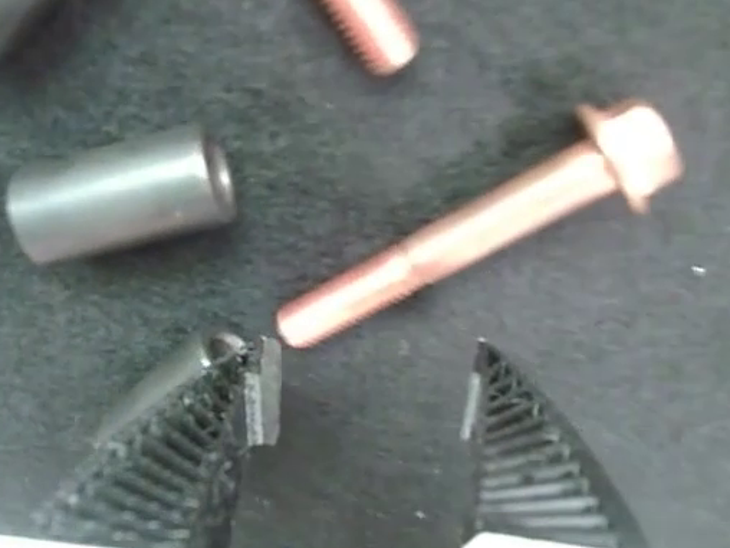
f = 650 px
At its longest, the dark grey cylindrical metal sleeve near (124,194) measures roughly 4 centimeters.
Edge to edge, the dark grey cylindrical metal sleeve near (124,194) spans 2 centimeters.
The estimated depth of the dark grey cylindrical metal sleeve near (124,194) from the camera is 12 centimeters.
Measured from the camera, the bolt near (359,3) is 11 centimeters away.
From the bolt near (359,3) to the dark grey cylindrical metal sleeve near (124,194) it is 5 centimeters.
